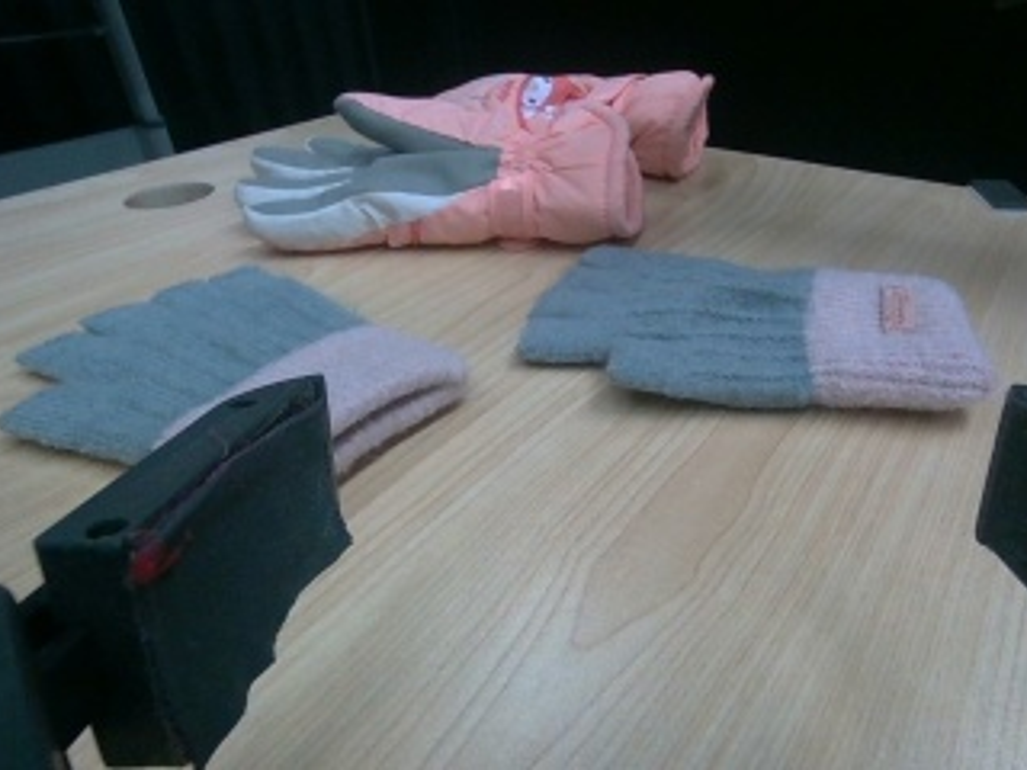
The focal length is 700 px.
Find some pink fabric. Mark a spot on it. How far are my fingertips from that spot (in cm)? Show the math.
Where the fingertips would meet: at (653, 431), depth ≈ 11.4 cm
Pink fabric: at (893, 344), depth ≈ 22.6 cm
Forward = object depth − fingertip depth = 22.6 − 11.4 = 11.2 cm
Right of the fingertips ≈ 8.8 cm
Down from the fingertips ≈ -2.1 cm
Distance = √(forward² + right² + down²) = √(11.2² + 8.8² + (-2.1)²) = 14.4 cm
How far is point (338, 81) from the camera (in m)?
1.956
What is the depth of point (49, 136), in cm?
138.3
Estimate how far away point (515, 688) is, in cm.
14.5
